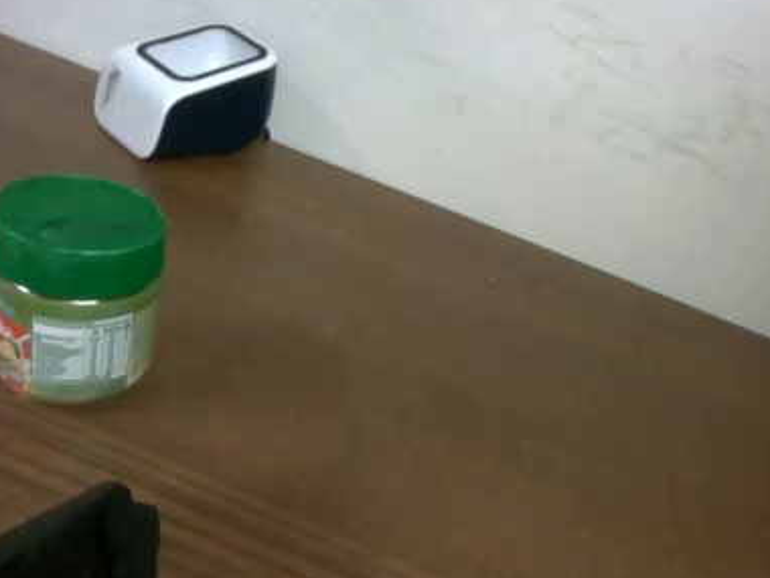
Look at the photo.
How far across, left or right, is the jar at (78, 228) from the jaws (m)? Roughly is fine. Number only. Count right as positive.
Answer:
-0.16
In this picture, how far from the camera is the jar at (78, 228) (m)? Roughly is fine. Number only.
Answer:
0.27
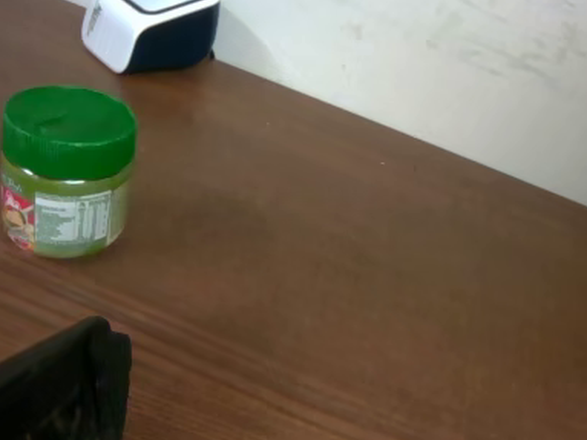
How far across, left or right, is the jar at (69, 124) from the jaws (m)? Roughly is fine. Number only. Count right as positive.
Answer:
-0.16
In this picture, how far from the camera is the jar at (69, 124) (m)? Roughly is fine. Number only.
Answer:
0.27
